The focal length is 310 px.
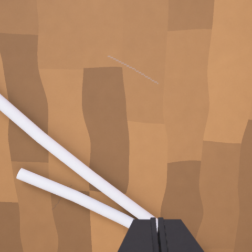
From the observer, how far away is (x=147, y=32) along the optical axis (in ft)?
0.491

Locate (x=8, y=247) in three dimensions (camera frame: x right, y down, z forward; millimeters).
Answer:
(-74, 77, 199)

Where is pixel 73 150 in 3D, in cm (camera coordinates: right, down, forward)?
(-2.9, 1.4, 17.3)

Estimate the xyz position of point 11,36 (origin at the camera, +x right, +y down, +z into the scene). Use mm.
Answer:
(-56, -44, 155)

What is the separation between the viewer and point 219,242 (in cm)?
18.6

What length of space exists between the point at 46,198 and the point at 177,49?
11.3cm

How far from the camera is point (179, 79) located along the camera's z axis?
15.6 cm

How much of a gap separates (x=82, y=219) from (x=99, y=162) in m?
0.040

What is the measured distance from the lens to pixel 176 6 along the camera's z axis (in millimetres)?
145

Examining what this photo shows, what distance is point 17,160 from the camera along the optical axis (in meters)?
0.178

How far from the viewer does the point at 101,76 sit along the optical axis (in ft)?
0.520

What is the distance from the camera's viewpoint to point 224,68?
15.2 cm

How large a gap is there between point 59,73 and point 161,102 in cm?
5.5

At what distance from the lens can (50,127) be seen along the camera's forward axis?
6.69 inches

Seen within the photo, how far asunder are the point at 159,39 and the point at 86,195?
96 mm

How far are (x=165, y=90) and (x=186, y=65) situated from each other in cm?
1.7

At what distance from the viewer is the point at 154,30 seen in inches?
5.87

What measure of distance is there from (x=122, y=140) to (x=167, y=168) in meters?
0.030
